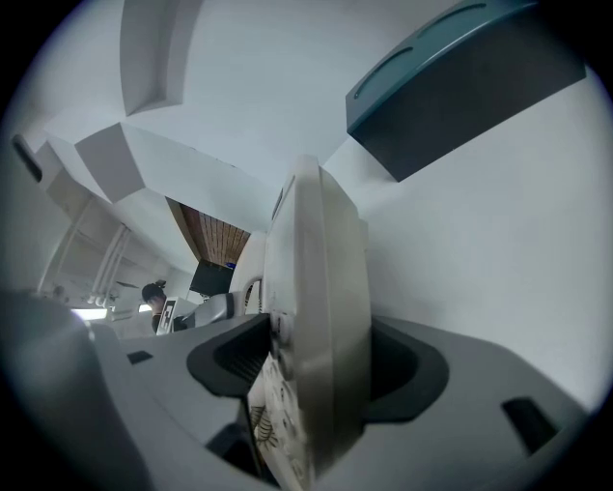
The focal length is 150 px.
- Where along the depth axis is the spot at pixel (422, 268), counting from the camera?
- roughly 0.086 m
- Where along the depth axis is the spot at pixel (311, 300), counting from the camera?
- roughly 0.055 m
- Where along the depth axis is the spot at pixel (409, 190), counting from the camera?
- roughly 0.110 m
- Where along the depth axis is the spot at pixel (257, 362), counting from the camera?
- roughly 0.071 m
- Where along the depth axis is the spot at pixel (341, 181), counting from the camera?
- roughly 0.229 m
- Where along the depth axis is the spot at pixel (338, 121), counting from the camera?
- roughly 0.240 m
